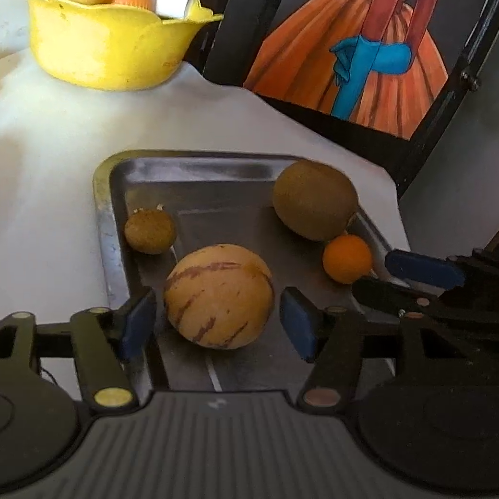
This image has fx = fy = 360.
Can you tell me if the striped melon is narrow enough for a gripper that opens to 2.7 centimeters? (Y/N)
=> N.
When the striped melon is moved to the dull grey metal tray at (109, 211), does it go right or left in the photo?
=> Left.
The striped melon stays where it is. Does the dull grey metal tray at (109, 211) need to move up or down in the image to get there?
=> Down.
